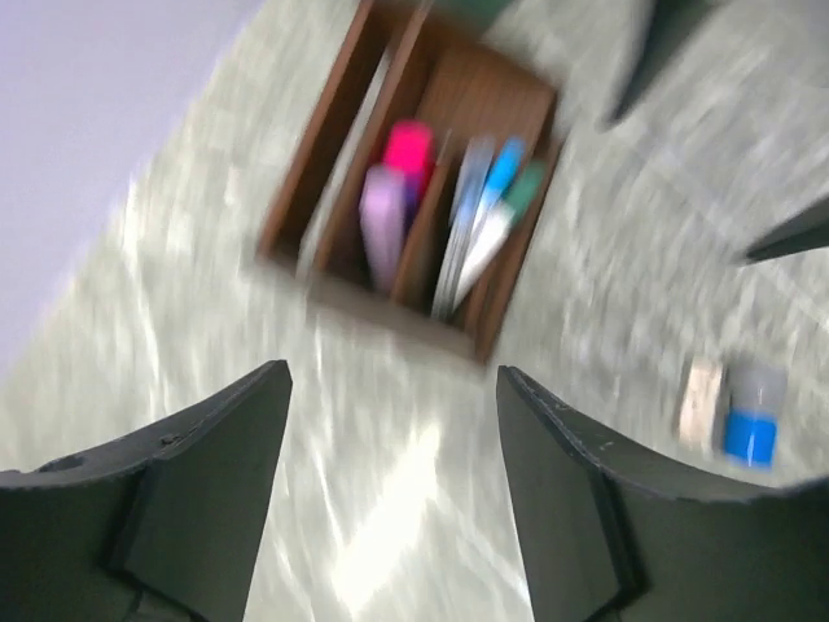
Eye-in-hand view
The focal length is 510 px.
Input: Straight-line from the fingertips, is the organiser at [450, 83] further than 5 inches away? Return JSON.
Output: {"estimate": true}
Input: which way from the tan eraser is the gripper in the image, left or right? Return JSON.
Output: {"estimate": "left"}
